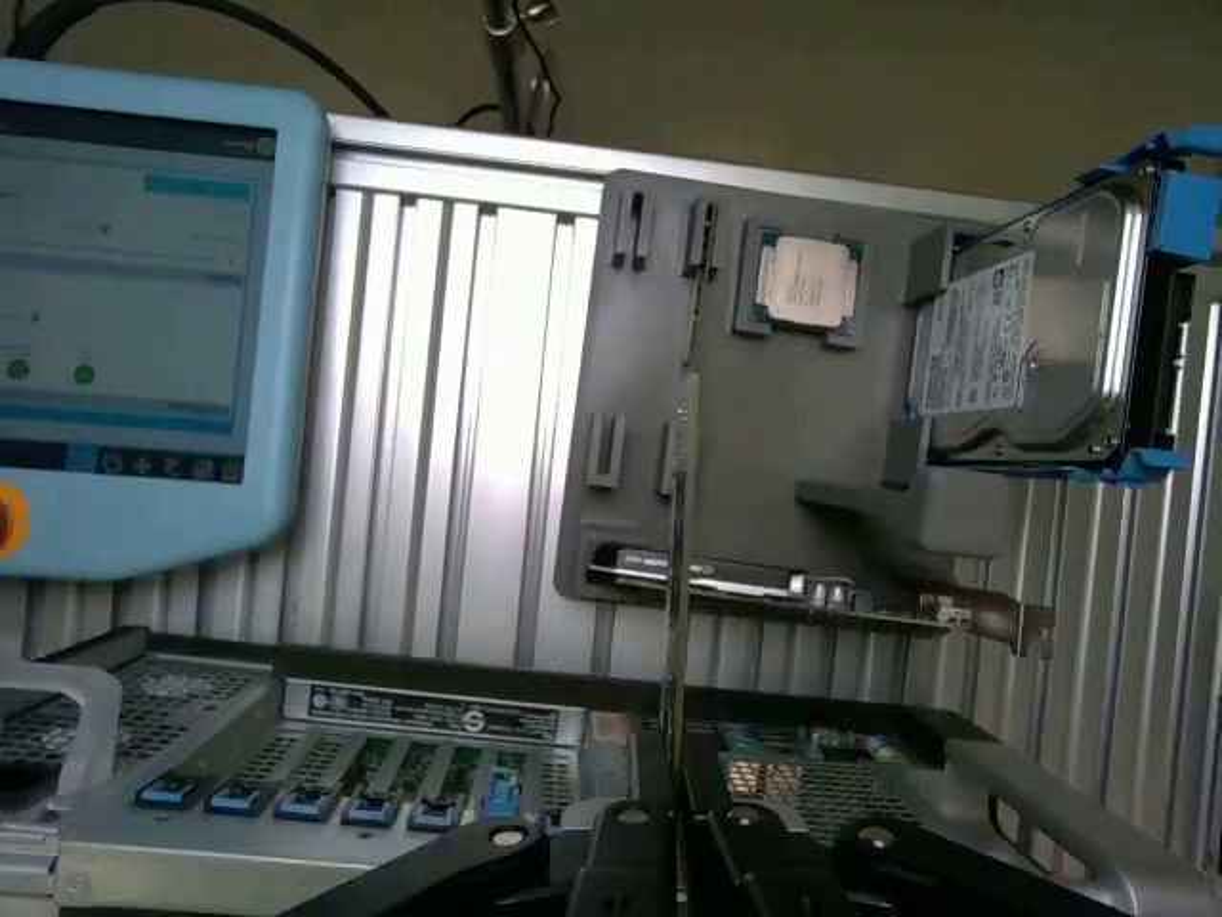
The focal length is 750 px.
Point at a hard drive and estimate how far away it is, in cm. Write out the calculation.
Position in the image: (1045, 352)
Endpoints: (1050, 205), (1050, 463)
Apparent size = 463 − 205 = 258 px
Actual size ≈ 9.9 cm
Depth = focal length × actual size ÷ apparent size = 750 × 9.9 ÷ 258 = 28.8 cm
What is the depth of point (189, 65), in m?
1.182
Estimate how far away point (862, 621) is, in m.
0.389
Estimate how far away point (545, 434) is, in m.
0.383
